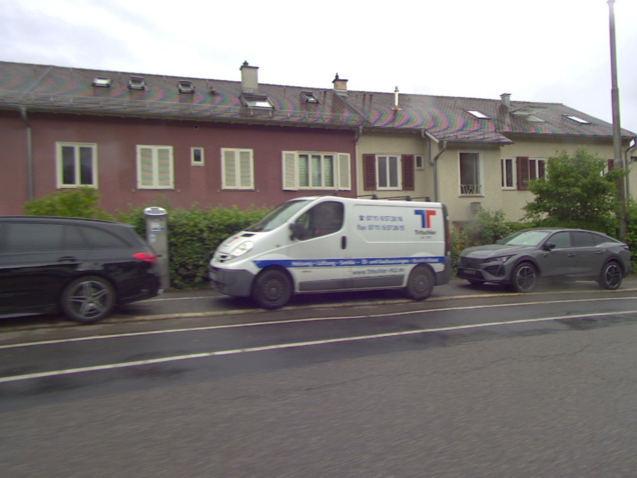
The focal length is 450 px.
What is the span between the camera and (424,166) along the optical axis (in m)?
18.9

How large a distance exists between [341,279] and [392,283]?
116 cm

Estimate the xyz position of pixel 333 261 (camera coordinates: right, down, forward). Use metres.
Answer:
(0.27, 0.39, 8.09)

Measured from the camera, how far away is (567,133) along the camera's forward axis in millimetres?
20720

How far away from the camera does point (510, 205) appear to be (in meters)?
20.2

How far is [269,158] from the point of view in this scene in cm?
1714

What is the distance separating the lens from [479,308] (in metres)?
8.23

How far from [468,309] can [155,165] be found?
12066 mm

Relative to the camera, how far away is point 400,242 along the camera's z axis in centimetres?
868

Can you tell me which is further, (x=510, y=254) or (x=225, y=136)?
(x=225, y=136)

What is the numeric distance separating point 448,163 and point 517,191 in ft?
15.0

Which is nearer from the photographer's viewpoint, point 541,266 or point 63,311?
point 63,311

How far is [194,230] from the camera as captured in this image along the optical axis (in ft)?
33.5

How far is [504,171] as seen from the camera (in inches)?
829

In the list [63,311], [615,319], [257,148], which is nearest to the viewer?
[63,311]

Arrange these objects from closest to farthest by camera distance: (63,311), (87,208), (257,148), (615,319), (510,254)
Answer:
1. (63,311)
2. (615,319)
3. (510,254)
4. (87,208)
5. (257,148)

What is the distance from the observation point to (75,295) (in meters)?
6.13

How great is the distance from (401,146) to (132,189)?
10.7m

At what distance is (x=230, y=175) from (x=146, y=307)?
9931mm

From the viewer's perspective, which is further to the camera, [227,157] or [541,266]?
[227,157]

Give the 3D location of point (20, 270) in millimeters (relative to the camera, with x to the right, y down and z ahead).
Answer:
(-3933, 393, 6044)

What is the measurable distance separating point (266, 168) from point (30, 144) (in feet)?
25.2

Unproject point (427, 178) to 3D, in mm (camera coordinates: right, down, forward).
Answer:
(4577, -2450, 18731)
